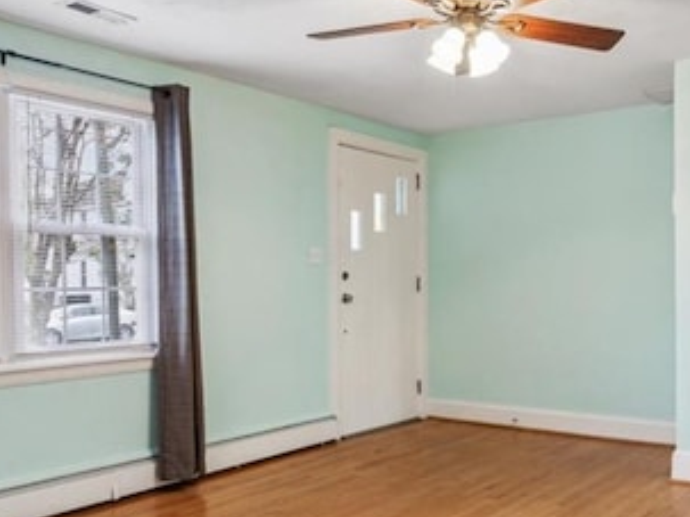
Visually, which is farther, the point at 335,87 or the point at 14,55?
the point at 335,87

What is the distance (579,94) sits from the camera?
4.61m

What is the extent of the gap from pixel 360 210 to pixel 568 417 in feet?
7.53

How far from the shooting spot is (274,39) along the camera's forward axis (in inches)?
152

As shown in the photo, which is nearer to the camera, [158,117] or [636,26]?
[636,26]

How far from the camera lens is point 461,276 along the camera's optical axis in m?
5.89

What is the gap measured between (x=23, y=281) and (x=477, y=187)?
3.38 m

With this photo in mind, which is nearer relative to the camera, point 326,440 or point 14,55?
point 14,55

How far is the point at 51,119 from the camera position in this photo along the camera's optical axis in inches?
160

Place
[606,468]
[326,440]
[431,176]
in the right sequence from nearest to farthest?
[606,468] < [326,440] < [431,176]

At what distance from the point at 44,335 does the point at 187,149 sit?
50.1 inches

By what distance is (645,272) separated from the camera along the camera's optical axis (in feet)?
15.6

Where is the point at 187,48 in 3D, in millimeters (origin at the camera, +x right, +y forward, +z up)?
(-823, 4141, 1147)

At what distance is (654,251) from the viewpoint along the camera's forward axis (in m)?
4.70

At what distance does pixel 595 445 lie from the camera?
4726 mm

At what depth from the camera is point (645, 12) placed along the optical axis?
10.3ft

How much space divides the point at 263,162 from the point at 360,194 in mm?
943

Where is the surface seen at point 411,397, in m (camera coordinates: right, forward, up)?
(0.59, 5.96, -1.20)

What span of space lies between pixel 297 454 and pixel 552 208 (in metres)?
2.65

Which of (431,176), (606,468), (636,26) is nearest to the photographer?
(636,26)

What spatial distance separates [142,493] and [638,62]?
12.4 ft

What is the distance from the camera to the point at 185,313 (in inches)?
167

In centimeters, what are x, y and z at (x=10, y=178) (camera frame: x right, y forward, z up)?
(-160, 385, 38)
